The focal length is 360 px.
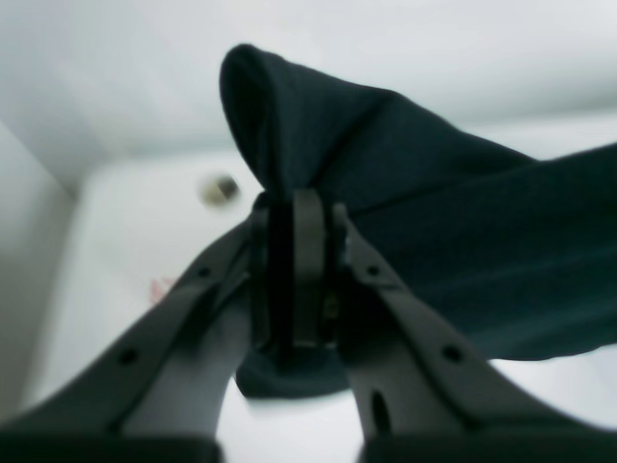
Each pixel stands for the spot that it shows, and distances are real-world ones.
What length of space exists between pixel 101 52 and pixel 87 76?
0.180 ft

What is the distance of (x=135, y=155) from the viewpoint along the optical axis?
28.33 inches

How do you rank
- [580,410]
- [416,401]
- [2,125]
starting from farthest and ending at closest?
[2,125], [580,410], [416,401]

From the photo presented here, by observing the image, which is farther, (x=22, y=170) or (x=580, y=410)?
(x=22, y=170)

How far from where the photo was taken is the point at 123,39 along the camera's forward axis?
1.778ft

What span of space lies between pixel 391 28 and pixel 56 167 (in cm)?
69.1

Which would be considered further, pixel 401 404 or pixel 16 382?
pixel 16 382

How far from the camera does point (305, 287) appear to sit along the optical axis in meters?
0.10

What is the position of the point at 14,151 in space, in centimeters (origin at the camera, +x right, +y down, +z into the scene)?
(-52.1, -14.1, 61.5)

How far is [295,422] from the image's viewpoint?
1.411ft

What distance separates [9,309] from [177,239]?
0.959 ft

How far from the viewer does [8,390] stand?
1.746ft

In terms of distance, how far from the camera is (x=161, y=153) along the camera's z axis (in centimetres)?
72.3

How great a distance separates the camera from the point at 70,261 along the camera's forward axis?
23.82 inches

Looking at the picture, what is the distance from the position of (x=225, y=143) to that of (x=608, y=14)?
0.67 m

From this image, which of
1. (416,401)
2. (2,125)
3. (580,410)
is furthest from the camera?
(2,125)

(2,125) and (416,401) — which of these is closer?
(416,401)

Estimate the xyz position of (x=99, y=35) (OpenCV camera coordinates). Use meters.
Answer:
(-0.315, -0.296, 0.533)

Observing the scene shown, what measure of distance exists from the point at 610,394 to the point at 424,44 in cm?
53.7

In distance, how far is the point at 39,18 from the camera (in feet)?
1.65

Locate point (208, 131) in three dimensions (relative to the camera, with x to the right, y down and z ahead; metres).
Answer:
(-0.193, -0.192, 0.693)

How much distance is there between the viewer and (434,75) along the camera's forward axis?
0.63 m

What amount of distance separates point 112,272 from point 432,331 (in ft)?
2.03
